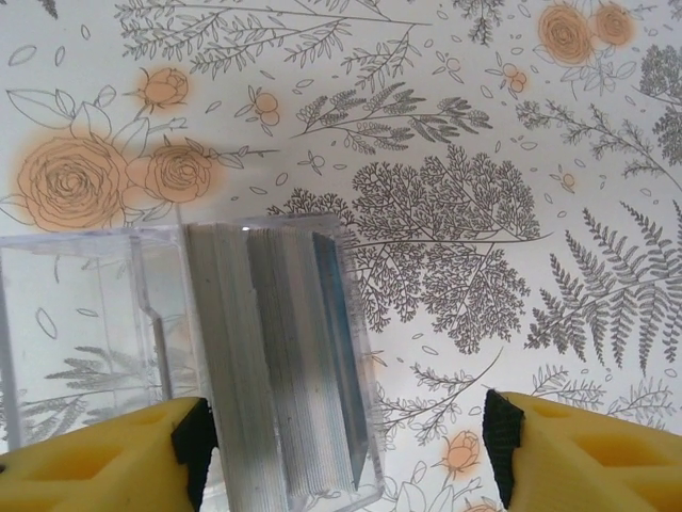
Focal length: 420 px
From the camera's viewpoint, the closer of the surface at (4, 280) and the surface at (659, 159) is the surface at (4, 280).
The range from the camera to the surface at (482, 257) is 218 mm.
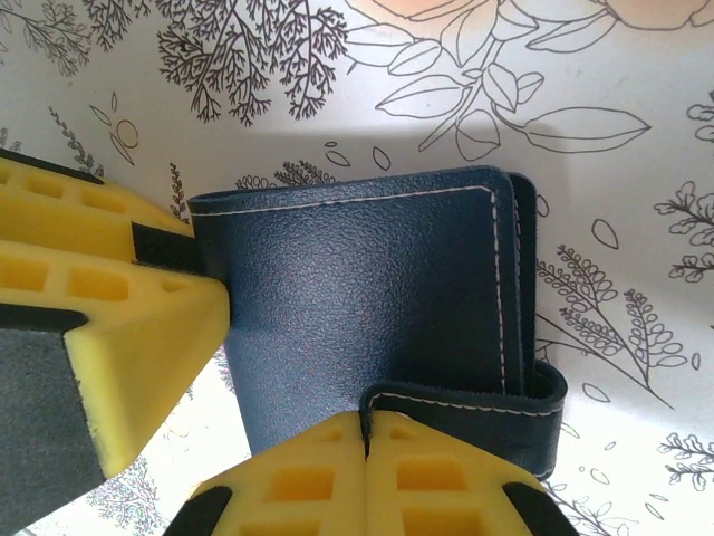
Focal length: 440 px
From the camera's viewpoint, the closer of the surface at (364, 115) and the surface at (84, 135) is the surface at (364, 115).
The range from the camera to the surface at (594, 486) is 105 mm.
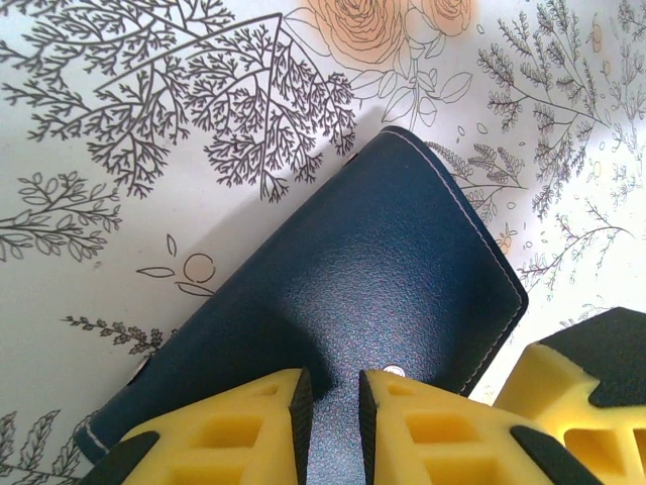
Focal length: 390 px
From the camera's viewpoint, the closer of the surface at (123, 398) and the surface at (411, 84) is the surface at (123, 398).
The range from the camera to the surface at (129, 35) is 82 mm.
